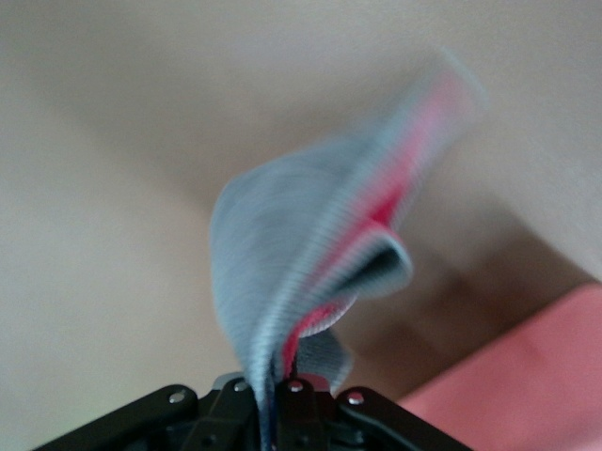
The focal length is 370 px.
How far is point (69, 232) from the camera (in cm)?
30.6
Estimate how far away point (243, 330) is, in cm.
14.2
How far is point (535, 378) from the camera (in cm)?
25.2
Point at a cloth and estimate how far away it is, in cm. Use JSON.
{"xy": [306, 243], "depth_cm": 17.4}
